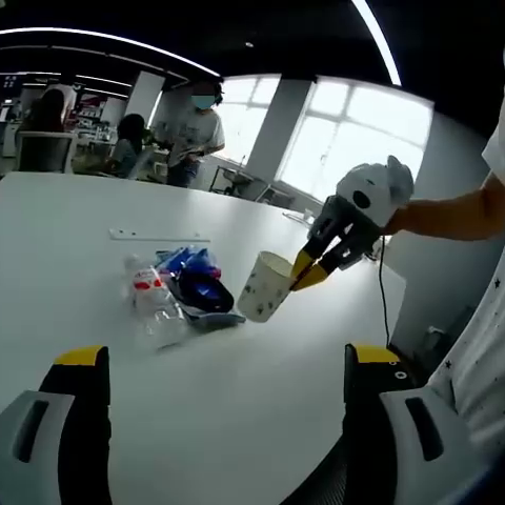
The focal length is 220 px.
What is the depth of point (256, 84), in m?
3.165
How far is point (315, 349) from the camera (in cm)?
37.5
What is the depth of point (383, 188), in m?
0.184
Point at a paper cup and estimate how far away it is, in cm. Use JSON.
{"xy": [268, 283], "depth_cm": 26.4}
